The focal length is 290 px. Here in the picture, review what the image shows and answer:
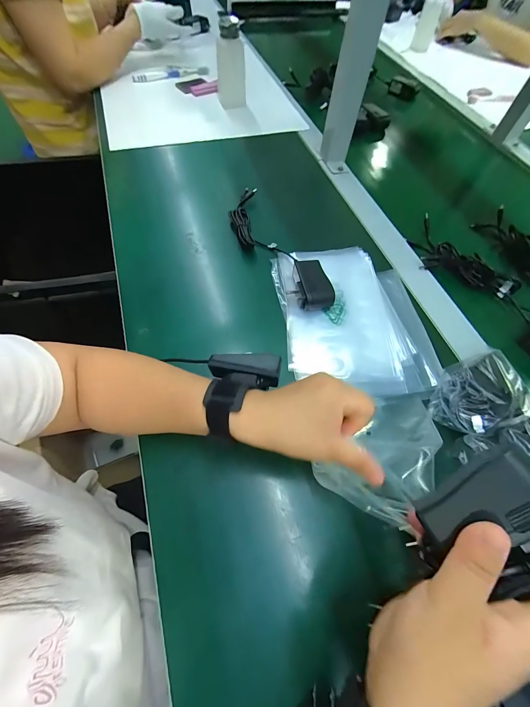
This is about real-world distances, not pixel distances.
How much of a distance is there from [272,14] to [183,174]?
2.890 ft

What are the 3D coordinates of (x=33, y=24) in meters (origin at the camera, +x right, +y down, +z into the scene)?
(-0.432, -0.614, 0.549)

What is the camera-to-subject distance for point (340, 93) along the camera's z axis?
19.82 inches

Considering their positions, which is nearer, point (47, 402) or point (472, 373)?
point (47, 402)

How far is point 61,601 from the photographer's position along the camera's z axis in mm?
167

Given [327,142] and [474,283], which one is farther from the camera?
[327,142]

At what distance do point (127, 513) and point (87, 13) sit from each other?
1004 millimetres

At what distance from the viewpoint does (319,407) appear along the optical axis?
22.8cm

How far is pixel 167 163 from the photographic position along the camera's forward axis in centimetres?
58.4

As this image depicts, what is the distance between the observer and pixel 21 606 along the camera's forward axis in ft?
0.49

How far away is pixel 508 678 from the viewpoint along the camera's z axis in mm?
142

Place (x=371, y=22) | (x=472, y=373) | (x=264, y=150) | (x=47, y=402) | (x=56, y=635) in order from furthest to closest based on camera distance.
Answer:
1. (x=264, y=150)
2. (x=371, y=22)
3. (x=472, y=373)
4. (x=47, y=402)
5. (x=56, y=635)

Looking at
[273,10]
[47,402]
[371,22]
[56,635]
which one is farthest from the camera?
[273,10]

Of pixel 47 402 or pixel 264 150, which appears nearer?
pixel 47 402

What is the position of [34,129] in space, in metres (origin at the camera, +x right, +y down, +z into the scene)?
(-0.557, -0.542, 0.712)

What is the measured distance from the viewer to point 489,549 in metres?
0.16

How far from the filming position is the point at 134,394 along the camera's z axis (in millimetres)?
279

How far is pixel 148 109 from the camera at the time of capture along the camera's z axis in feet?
2.34

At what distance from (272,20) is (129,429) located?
1.43 metres

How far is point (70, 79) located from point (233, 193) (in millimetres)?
420

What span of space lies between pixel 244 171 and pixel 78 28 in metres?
0.50

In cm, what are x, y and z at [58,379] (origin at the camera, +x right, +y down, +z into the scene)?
(-17.1, 2.1, 24.3)

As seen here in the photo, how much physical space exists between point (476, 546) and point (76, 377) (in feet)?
1.05
